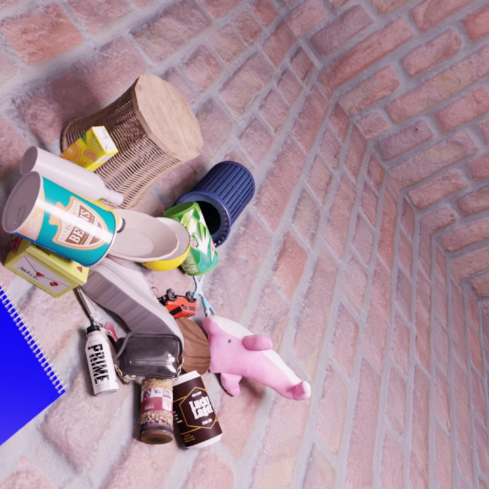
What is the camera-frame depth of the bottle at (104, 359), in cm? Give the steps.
Edges: (92, 324), (106, 392)
True size parallel to the image plane ≈ 11.6 cm
Size in the image = √((106 - 92)² + (392 - 324)²) = 69 px
Focal length ≈ 620 px
Distance from the camera = focal length · true size / size in the image = 620 · 11.6 / 69 = 104.2 cm
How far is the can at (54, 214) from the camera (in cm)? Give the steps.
Edges: (9, 195), (111, 245)
True size parallel to the image plane ≈ 17.5 cm
Size in the image = √((111 - 9)² + (245 - 195)²) = 114 px
Distance from the camera = focal length · true size / size in the image = 620 · 17.5 / 114 = 95.2 cm
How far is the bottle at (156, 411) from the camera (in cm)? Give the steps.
Edges: (156, 378), (156, 444)
True size parallel to the image plane ≈ 11.4 cm
Size in the image = 444 - 378 = 66 px
Distance from the camera = focal length · true size / size in the image = 620 · 11.4 / 66 = 107.1 cm
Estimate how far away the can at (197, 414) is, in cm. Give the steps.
Edges: (179, 376), (206, 446)
True size parallel to the image plane ≈ 13.7 cm
Size in the image = √((206 - 179)² + (446 - 376)²) = 75 px
Distance from the camera = focal length · true size / size in the image = 620 · 13.7 / 75 = 113.3 cm
